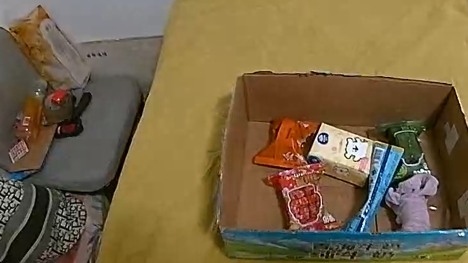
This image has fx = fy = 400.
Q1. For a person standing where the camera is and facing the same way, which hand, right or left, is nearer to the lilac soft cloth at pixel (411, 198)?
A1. right

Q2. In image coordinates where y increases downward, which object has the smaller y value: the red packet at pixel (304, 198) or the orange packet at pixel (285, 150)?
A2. the orange packet

